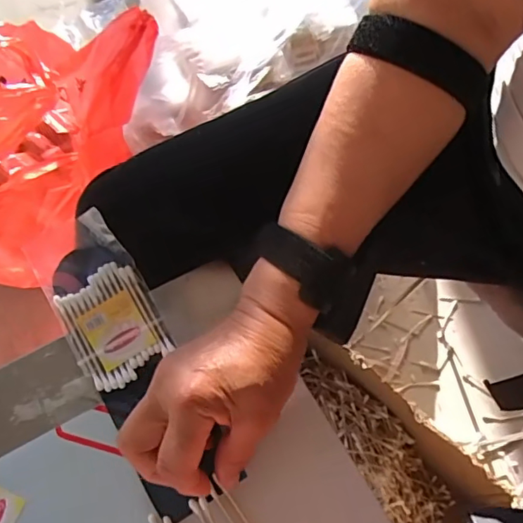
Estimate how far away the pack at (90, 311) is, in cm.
36.3
